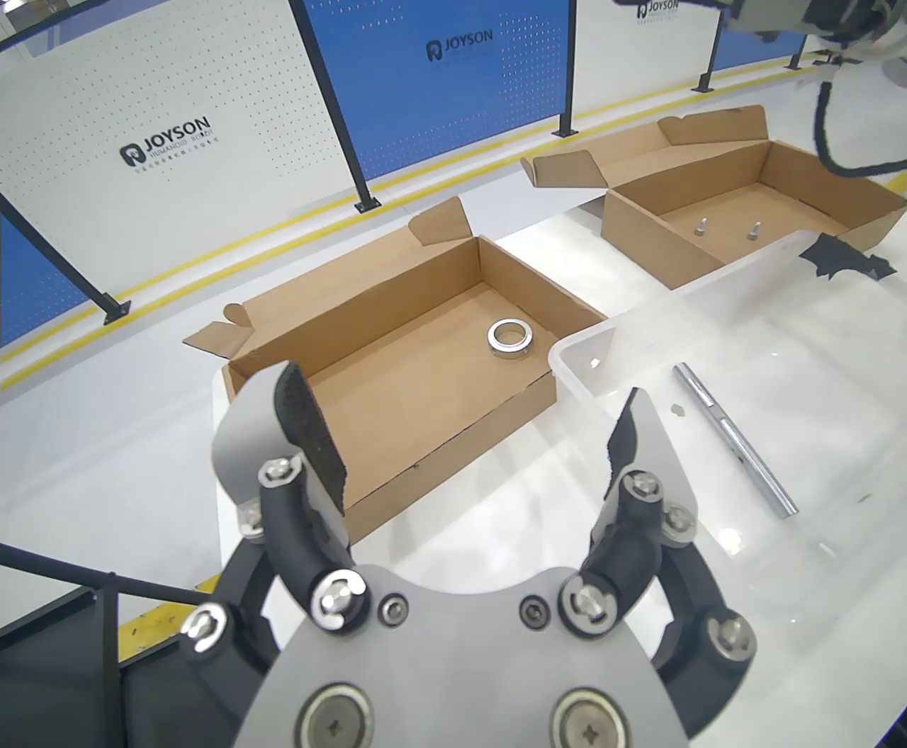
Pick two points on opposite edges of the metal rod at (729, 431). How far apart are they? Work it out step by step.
Actual span ~ 15.0 cm
Edges: (679, 363), (790, 515)
Apparent span = sqrt((790 - 679)**2 + (515 - 363)**2) = 188 px
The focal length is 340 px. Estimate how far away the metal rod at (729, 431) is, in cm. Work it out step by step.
Depth = focal length * actual span / apparent span = 340 * 15.0 / 188 = 27.1 cm
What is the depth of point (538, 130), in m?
1.93
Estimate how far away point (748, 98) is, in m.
2.03
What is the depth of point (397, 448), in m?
0.33
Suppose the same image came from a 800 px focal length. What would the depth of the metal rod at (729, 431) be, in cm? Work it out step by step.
Depth = focal length * actual span / apparent span = 800 * 15.0 / 188 = 63.8 cm
